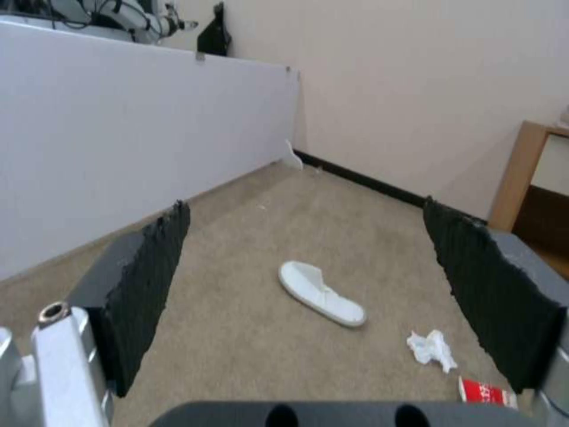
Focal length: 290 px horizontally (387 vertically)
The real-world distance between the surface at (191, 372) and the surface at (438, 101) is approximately 1.5 metres.
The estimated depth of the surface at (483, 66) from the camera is 1.3 metres.
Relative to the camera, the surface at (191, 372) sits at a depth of 0.6 metres.
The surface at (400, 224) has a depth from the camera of 1.3 metres.
